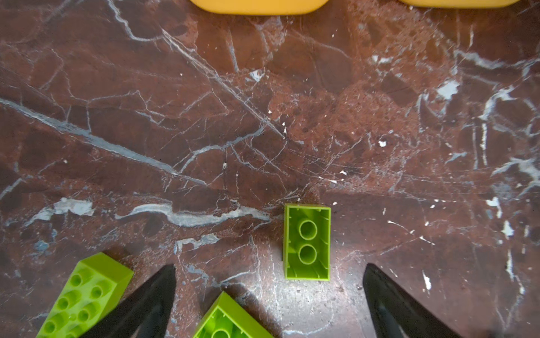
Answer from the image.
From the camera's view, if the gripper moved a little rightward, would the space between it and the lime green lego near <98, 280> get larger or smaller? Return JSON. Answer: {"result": "larger"}
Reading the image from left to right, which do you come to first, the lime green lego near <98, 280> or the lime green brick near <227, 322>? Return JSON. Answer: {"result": "the lime green lego"}
